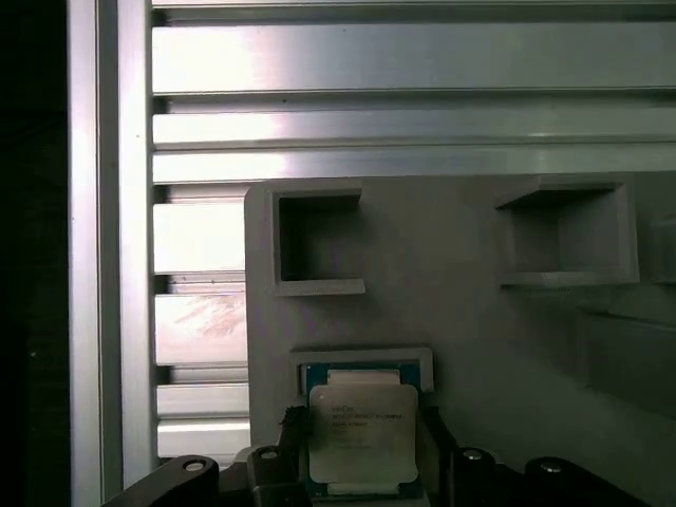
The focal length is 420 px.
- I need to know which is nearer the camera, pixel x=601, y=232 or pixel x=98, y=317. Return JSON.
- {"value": "pixel x=601, y=232"}
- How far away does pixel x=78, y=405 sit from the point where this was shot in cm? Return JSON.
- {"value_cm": 18.0}
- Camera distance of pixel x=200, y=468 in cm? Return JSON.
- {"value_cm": 10.8}
